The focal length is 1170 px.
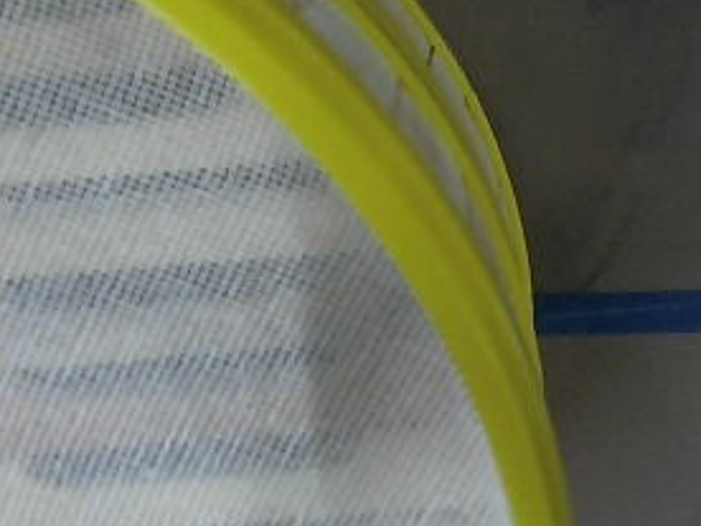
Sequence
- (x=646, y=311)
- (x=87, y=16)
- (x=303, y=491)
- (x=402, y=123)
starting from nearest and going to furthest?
(x=402, y=123)
(x=87, y=16)
(x=303, y=491)
(x=646, y=311)

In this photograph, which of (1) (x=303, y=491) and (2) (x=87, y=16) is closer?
(2) (x=87, y=16)

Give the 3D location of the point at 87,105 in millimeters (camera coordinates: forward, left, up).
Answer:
(162, 36, 22)

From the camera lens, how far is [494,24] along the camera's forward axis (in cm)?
24.1

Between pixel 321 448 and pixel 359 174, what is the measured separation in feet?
0.200

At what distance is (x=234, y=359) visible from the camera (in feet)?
0.569

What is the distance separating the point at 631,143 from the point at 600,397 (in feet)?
0.196

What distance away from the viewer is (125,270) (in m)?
0.170

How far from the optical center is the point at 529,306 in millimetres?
258

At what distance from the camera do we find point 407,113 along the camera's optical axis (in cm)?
14.0

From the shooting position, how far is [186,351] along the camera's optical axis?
0.571 ft

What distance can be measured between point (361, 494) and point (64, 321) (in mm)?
50

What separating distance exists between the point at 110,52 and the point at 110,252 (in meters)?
0.029

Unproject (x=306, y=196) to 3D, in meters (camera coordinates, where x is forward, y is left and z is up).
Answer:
(0.163, 0.006, 0.009)

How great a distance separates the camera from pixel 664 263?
0.836 ft

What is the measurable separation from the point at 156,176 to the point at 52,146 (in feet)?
0.049

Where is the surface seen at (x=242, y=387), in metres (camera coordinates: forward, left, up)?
(0.175, 0.016, -0.018)

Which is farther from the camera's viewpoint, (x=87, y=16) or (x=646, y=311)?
(x=646, y=311)

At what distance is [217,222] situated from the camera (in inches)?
6.55

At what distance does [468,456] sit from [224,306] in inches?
1.63

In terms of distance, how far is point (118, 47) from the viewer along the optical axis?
0.522ft

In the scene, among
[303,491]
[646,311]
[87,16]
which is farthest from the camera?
[646,311]
